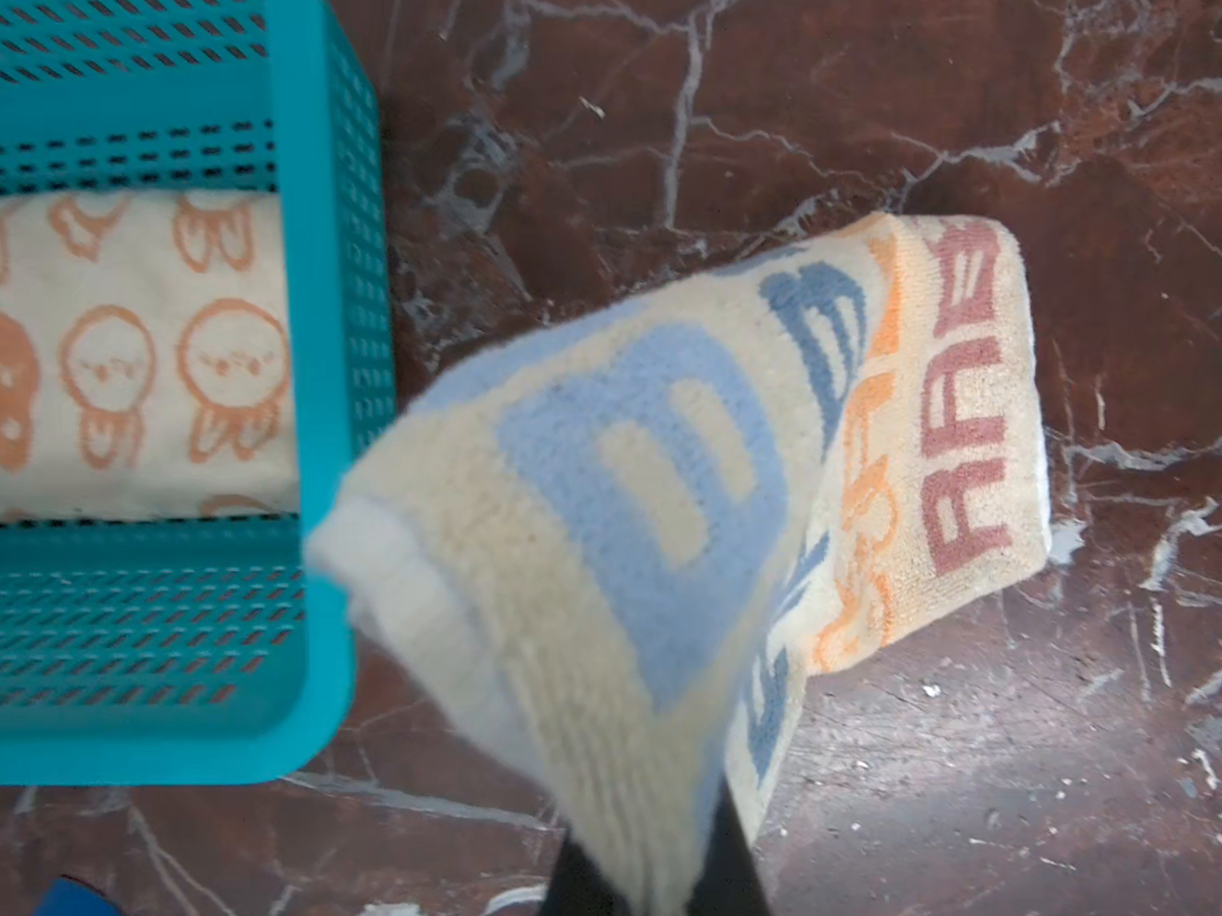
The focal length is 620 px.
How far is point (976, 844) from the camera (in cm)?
26.2
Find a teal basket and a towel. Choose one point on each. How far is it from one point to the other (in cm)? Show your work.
Teal basket: pixel (57, 16), depth ≈ 23.5 cm
Towel: pixel (32, 357), depth ≈ 25.1 cm
Offset in the image plane ≈ 12.3 cm
Depth offset = 25.1 - 23.5 = 1.6 cm
Distance = √(offset in the image plane² + depth offset²) = √(12.3² + 1.6²) = 12.4 cm
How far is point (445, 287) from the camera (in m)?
0.272
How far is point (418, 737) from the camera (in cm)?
28.3
